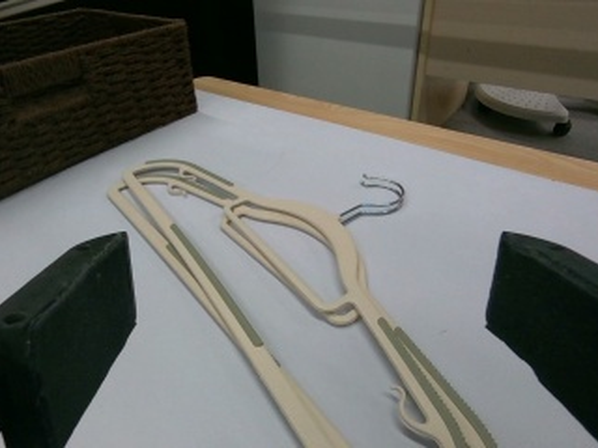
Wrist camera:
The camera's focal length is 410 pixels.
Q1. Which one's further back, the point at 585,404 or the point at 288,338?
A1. The point at 288,338.

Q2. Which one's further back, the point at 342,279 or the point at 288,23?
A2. The point at 288,23.

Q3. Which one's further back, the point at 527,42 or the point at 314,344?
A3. The point at 527,42.

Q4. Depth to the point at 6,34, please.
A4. 56.1 cm.

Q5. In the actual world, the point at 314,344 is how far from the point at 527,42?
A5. 135.2 cm.

